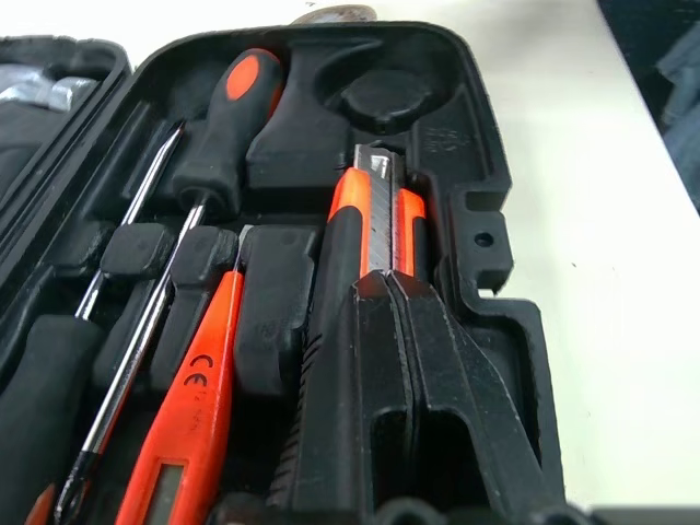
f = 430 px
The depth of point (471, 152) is 0.135 m.
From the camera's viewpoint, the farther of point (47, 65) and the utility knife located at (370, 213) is point (47, 65).
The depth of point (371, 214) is 0.123 m.
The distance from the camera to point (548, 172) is 0.155 m.
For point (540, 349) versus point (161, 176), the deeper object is point (161, 176).
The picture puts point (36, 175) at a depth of 0.138 m.
